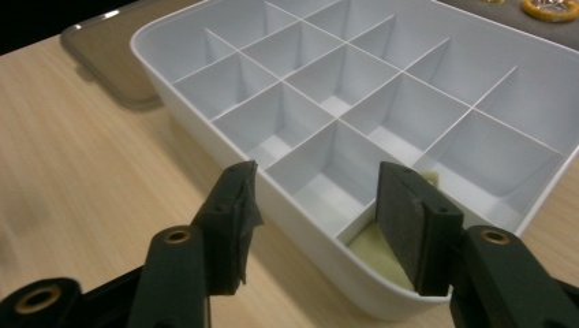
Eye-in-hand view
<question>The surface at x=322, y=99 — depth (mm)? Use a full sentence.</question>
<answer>Relative to the camera, the surface at x=322, y=99 sits at a depth of 302 mm.</answer>
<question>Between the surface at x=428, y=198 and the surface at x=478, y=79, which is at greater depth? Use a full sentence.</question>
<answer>When the surface at x=428, y=198 and the surface at x=478, y=79 are compared by camera distance, the farther is the surface at x=478, y=79.</answer>
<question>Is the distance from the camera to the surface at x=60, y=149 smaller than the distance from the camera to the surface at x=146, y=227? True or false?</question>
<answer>False</answer>
